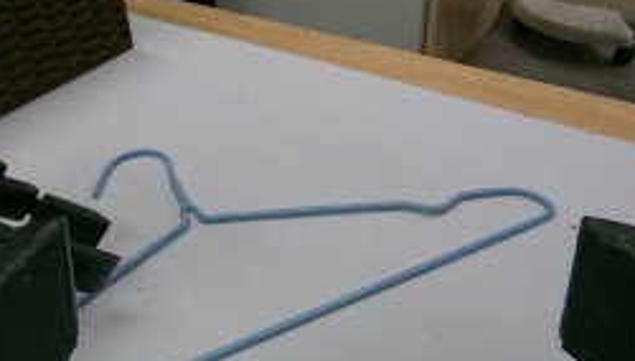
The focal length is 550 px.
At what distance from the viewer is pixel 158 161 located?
39.7 cm

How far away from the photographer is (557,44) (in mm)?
1845

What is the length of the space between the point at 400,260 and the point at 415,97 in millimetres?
183

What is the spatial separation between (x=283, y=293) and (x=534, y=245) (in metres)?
0.145

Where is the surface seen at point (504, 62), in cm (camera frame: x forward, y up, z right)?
(176.9, 36.1, 56.8)

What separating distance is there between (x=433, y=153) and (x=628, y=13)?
1.840 m

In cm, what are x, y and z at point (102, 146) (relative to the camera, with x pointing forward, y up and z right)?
(41.4, 2.7, -16.5)

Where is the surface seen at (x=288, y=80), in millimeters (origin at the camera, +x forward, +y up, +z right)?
(487, 87, -26)

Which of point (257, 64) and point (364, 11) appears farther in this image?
point (364, 11)

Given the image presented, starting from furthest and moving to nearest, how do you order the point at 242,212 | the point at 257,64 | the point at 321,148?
the point at 257,64 → the point at 321,148 → the point at 242,212

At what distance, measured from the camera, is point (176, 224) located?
341 mm

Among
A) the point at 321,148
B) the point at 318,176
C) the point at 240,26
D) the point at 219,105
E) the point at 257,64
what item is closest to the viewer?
the point at 318,176

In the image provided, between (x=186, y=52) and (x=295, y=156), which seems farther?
(x=186, y=52)

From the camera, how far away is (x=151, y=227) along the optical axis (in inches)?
13.37

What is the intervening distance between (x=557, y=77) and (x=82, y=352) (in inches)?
65.89

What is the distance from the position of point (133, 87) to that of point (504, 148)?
0.313m

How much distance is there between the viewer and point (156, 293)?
296 millimetres

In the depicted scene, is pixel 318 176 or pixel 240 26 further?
pixel 240 26

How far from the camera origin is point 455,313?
28.3 centimetres

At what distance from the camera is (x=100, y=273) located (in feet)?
0.899

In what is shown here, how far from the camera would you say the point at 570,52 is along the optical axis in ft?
5.905

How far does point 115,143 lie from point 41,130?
0.072m

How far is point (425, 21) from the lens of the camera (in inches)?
60.49
